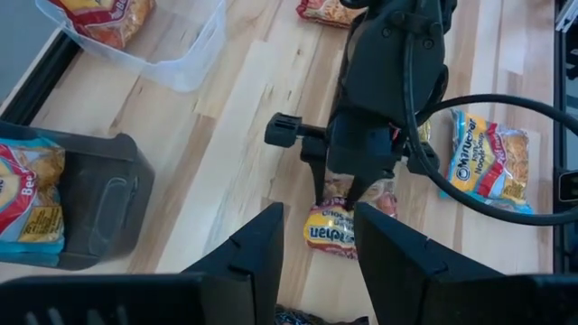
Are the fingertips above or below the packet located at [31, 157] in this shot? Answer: below
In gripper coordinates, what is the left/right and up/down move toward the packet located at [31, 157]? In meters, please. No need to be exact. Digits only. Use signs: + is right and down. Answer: (-0.29, 0.04)
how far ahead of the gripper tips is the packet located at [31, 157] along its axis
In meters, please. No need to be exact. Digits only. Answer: 0.20
